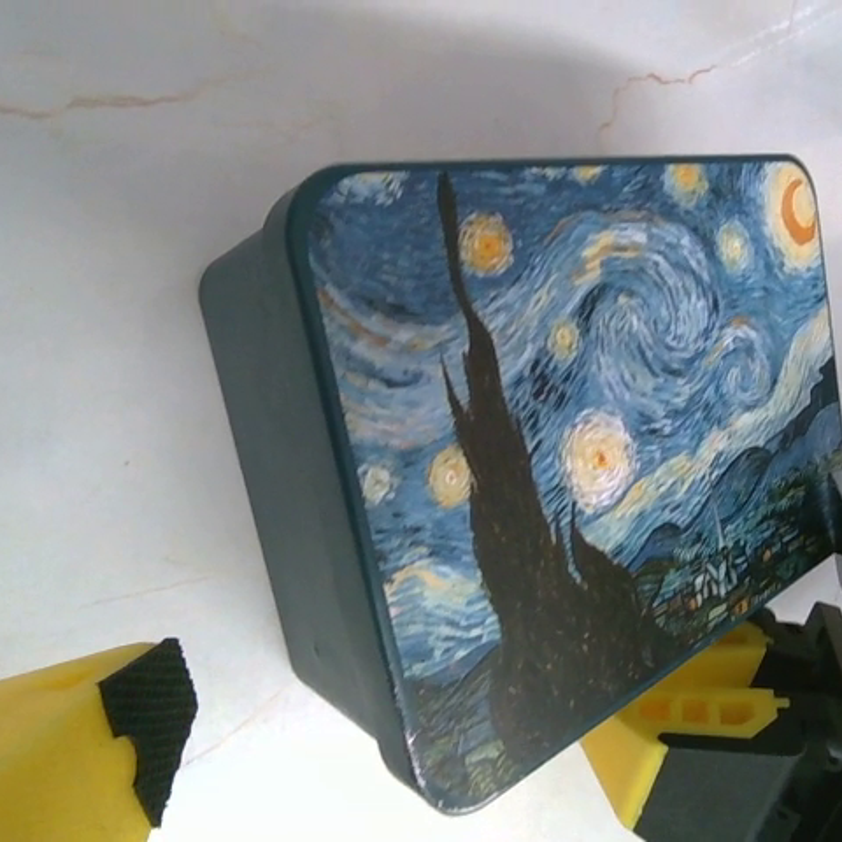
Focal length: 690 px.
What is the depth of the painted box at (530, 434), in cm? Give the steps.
Physical span ~ 12.7 cm
Opposite edges: (497, 162), (568, 743)
Span in the image = sqrt((568 - 497)**2 + (743 - 162)**2) = 585 px
Depth = focal length * physical span / span in the image = 690 * 12.7 / 585 = 15.0 cm
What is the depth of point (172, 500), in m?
0.172
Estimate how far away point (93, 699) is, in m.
0.076
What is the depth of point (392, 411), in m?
0.127
